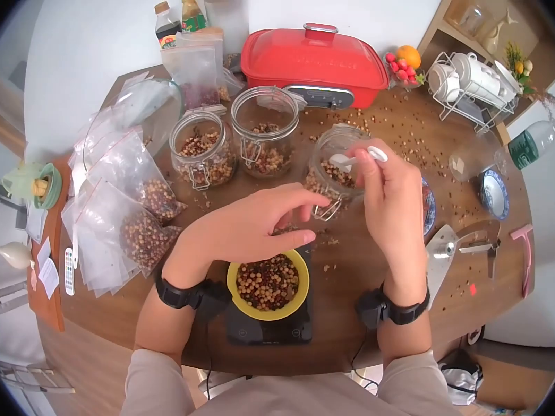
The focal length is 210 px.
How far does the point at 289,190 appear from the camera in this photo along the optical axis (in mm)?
232

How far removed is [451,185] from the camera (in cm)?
40.3

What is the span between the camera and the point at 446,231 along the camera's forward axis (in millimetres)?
365

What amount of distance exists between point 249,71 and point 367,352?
0.603 meters

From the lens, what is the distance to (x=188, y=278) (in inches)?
8.22

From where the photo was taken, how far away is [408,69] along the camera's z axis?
1.270 ft

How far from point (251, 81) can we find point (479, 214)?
67.0cm

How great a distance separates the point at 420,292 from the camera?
0.646 ft

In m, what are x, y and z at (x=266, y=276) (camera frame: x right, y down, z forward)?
(-0.018, 0.104, 0.314)

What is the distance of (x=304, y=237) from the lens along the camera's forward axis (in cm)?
23.2

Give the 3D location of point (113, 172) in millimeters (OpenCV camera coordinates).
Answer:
(-269, -58, 269)

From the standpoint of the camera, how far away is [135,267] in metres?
0.342

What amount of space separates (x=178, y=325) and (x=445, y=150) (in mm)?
694

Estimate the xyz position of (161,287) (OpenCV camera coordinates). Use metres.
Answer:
(-0.135, 0.092, 0.209)

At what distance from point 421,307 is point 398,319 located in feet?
0.113

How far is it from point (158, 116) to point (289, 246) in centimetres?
45.5

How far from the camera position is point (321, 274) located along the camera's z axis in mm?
361

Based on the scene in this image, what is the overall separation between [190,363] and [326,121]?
558 mm
